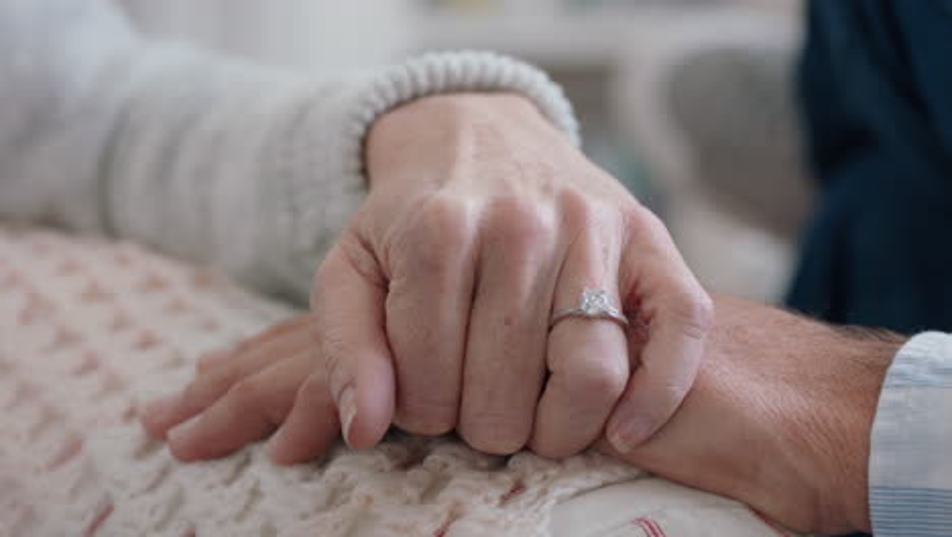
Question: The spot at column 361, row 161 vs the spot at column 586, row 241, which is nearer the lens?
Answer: spot at column 586, row 241

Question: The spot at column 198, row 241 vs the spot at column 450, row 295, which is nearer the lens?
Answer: spot at column 450, row 295

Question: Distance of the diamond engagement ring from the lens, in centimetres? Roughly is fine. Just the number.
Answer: 36

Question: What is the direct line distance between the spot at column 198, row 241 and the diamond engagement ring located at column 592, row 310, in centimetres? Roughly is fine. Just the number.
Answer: 23

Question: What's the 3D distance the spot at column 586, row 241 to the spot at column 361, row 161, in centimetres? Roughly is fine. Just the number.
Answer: 12

